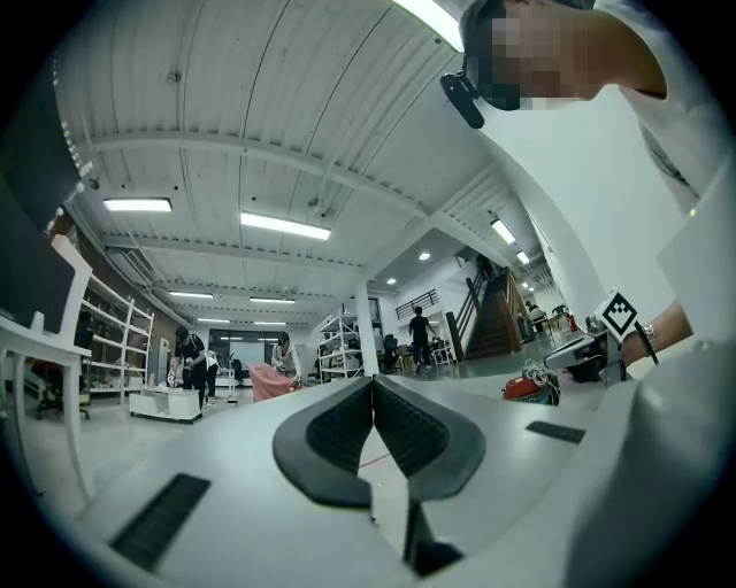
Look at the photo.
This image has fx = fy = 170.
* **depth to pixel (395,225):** 10ft
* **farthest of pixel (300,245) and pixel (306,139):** Pixel (300,245)
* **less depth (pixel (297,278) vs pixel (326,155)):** Pixel (326,155)
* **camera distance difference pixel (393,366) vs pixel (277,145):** 12ft
